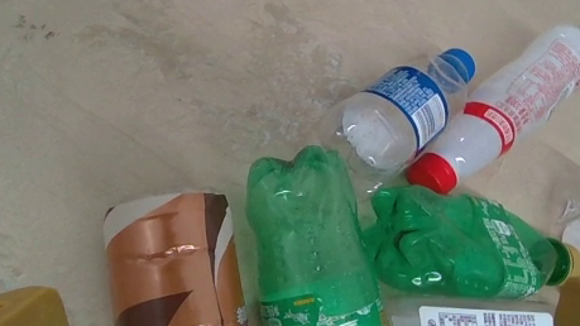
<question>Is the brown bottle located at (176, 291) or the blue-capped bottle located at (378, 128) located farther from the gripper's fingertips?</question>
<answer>The blue-capped bottle</answer>
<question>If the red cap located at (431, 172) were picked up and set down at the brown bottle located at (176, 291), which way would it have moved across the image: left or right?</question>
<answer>Left</answer>
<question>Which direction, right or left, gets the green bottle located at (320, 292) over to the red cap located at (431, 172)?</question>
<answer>Right</answer>
